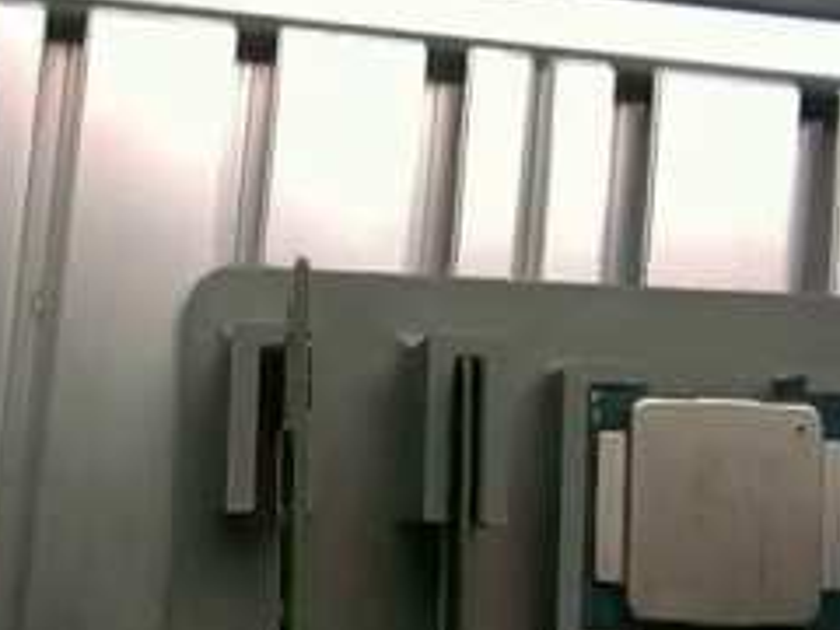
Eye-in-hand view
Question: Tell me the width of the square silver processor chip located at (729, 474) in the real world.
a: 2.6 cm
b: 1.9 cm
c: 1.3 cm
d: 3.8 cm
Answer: d

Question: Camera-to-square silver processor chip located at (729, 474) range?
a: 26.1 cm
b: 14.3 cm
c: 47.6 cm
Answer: a

